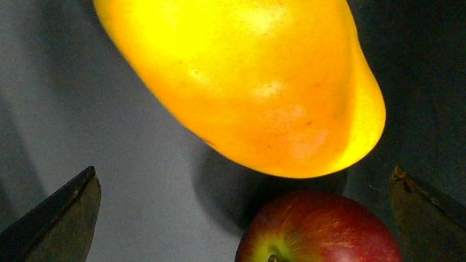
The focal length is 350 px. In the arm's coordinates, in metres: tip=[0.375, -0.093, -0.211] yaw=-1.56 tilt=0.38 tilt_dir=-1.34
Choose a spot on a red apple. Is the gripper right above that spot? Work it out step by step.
Red apple: at (319, 252)
Going straight down, the gripper lands at: (223, 159)
Gap right in the image: about 0.038 m
Gap up in the image: about -0.047 m
Image right, in the arm's axes = (cos(yaw), sin(yaw)) = (cos(-1.56), sin(-1.56)) = (0.011, -1.000)
Image up, in the arm's axes = (-sin(yaw), cos(yaw)) = (1.000, 0.011)
Move = gap right * image right + gap up * image up = 0.038 * (0.011, -1.000) + (-0.047) * (1.000, 0.011) = (-0.047, -0.039) m
New position = tip + move = (0.375, -0.093) + (-0.047, -0.039) = (0.328, -0.132) m
Length of the move = sqrt((-0.047)^2 + (-0.039)^2) = 0.061 m
Lined up (within 0.02 m)? 0.061 >= 0.02, so no
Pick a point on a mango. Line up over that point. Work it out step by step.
Mango: at (234, 29)
Going straight down, the gripper lands at: (223, 159)
Gap right in the image: about -0.002 m
Gap up in the image: about 0.042 m
Image right, in the arm's axes = (cos(yaw), sin(yaw)) = (cos(-1.56), sin(-1.56)) = (0.011, -1.000)
Image up, in the arm's axes = (-sin(yaw), cos(yaw)) = (1.000, 0.011)
Move = gap right * image right + gap up * image up = -0.002 * (0.011, -1.000) + 0.042 * (1.000, 0.011) = (0.042, 0.002) m
New position = tip + move = (0.375, -0.093) + (0.042, 0.002) = (0.417, -0.091) m
Length of the move = sqrt(0.042^2 + 0.002^2) = 0.042 m
Lined up before the move (within 0.02 m)? 0.042 >= 0.02, so no
